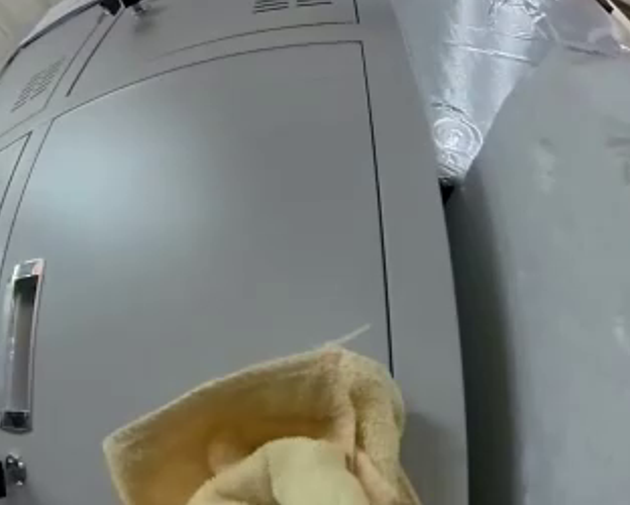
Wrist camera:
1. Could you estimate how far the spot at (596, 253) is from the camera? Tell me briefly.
It's roughly 8.3cm from the lens.
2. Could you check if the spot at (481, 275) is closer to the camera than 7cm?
no
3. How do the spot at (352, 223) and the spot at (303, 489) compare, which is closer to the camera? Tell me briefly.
The spot at (303, 489) sits closer.
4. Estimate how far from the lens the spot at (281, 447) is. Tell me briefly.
That's 8.5cm.
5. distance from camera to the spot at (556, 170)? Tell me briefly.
Somewhere near 10.7cm.
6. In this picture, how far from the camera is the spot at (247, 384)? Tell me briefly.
Approximately 10.3cm.
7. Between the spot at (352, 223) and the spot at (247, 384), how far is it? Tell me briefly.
I'd say 8.8cm.
